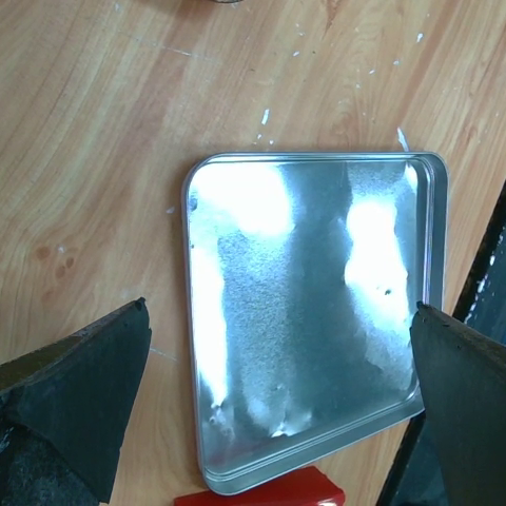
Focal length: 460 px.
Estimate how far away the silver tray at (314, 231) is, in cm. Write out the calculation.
True size ≈ 18.8 cm
Edges: (315, 154), (319, 456)
Apparent size = sqrt((319 - 315)^2 + (456 - 154)^2) = 302 px
Distance from the camera = focal length * true size / apparent size = 460 * 18.8 / 302 = 28.6 cm
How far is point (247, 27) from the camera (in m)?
0.224
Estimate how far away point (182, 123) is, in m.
0.215
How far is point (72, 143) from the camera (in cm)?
19.1
